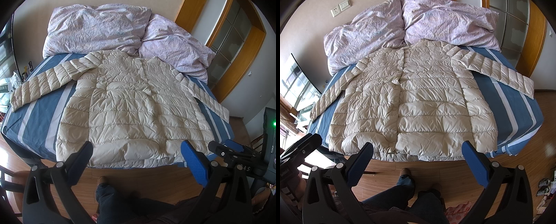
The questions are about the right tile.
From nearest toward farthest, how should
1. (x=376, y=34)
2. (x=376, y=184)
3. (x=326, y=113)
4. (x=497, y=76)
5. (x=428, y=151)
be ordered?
(x=428, y=151), (x=497, y=76), (x=326, y=113), (x=376, y=34), (x=376, y=184)

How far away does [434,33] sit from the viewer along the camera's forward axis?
453mm

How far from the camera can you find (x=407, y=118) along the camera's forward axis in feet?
0.814

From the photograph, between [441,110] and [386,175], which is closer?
[441,110]

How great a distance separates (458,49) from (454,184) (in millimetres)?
913

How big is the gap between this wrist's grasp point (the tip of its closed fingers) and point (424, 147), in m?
0.080

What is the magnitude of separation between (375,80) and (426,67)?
19.0 centimetres

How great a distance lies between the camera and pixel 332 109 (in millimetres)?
386

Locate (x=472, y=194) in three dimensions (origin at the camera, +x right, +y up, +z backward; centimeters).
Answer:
(44.6, -67.0, -57.4)

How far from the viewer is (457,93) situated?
272 millimetres

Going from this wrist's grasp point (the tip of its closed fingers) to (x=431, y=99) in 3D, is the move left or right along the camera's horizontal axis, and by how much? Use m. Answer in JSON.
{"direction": "right", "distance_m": 0.037}

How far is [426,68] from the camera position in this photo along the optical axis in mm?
352

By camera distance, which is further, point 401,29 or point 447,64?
point 401,29

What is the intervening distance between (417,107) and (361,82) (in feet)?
0.896

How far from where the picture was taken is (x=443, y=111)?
9.79 inches

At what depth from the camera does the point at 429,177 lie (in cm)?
74.7

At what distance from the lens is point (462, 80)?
293 millimetres

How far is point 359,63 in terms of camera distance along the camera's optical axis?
479 millimetres

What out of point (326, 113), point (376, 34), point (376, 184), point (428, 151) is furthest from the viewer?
point (376, 184)

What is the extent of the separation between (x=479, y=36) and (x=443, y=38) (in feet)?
0.694

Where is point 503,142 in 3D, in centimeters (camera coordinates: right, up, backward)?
(25.1, -8.9, -22.4)

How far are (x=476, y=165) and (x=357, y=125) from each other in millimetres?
285

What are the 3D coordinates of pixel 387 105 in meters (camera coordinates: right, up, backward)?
(-0.081, 0.018, -0.278)

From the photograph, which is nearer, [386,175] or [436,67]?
[436,67]

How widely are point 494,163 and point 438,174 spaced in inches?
33.10

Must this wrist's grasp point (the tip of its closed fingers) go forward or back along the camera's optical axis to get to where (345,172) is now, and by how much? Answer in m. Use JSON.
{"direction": "back", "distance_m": 0.070}

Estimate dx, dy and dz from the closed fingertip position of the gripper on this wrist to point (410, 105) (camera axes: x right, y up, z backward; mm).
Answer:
(-17, 52, -138)
